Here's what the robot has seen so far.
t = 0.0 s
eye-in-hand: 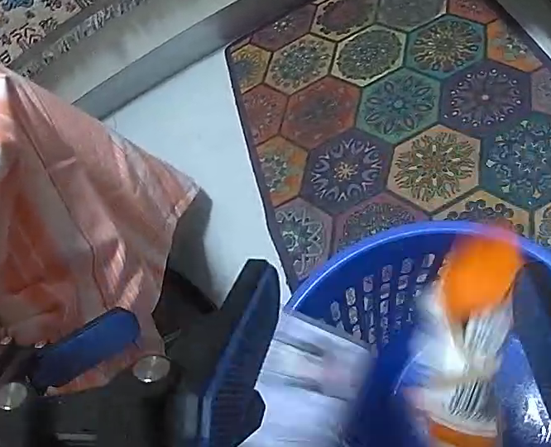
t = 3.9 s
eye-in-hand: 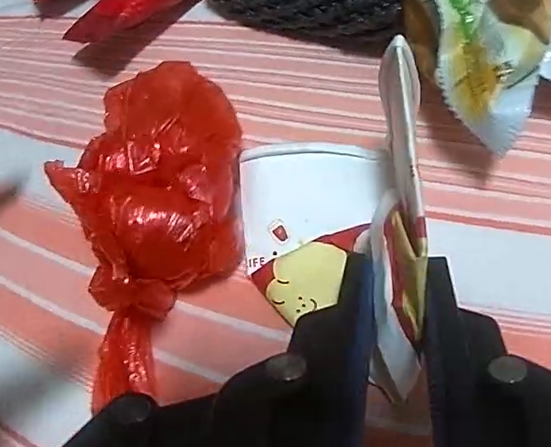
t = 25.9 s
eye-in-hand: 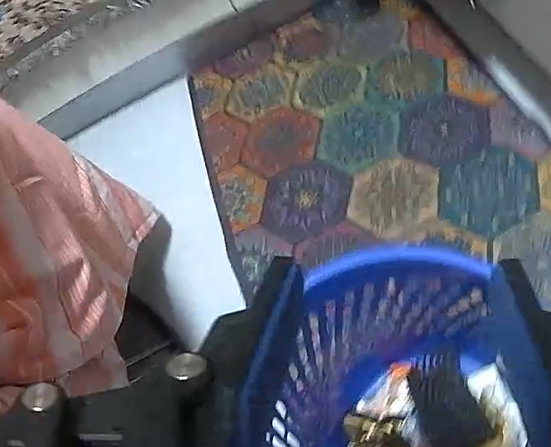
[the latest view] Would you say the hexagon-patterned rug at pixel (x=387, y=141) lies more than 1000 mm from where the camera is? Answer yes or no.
No.

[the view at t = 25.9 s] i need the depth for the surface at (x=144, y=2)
Roughly 802 mm.

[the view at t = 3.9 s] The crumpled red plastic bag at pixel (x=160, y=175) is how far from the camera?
Roughly 149 mm.

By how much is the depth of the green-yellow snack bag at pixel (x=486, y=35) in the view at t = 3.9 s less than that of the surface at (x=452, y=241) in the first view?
225 mm.

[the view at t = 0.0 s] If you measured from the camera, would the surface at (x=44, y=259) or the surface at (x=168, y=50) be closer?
The surface at (x=44, y=259).

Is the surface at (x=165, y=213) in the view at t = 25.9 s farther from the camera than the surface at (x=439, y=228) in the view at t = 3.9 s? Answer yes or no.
Yes.

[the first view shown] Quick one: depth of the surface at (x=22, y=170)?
Roughly 349 mm.

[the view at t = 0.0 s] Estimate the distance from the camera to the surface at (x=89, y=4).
Roughly 795 mm.

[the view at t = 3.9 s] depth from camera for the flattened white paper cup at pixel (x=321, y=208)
Roughly 162 mm.

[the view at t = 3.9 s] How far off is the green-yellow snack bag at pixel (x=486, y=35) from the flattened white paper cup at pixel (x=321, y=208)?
Roughly 75 mm.

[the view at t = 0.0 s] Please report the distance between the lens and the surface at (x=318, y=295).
Roughly 394 mm.

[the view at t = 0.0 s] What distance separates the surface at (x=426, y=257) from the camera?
Roughly 396 mm.

